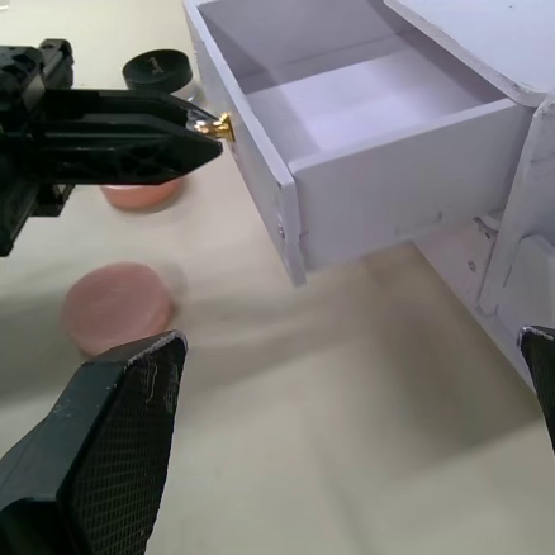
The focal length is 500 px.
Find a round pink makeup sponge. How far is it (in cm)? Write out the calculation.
Location: (119, 304)
Opposite edges: (64, 323), (165, 287)
Apparent span = sqrt((165 - 64)^2 + (323 - 287)^2) = 107 px
True span ≈ 5.3 cm
Depth = focal length * true span / apparent span = 500 * 5.3 / 107 = 24.8 cm
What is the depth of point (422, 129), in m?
0.15
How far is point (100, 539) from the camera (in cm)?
6.2
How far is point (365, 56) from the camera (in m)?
0.26
